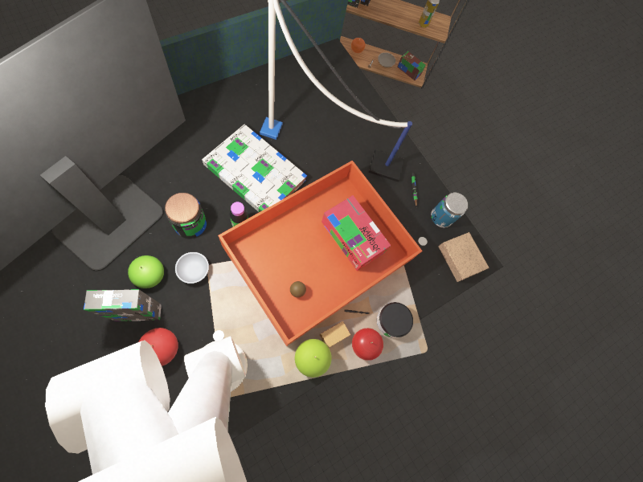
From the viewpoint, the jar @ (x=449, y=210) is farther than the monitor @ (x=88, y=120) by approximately 285 mm.
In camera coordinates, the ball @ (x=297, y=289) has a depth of 920 mm.
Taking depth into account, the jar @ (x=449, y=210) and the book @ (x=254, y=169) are 525 mm apart.
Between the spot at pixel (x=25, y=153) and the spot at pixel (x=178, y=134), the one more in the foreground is the spot at pixel (x=25, y=153).
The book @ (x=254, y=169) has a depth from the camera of 1033 mm.
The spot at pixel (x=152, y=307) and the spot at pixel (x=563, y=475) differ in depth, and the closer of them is the spot at pixel (x=152, y=307).
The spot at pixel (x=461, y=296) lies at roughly 1766 mm from the camera.
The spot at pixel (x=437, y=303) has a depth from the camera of 1001 mm.
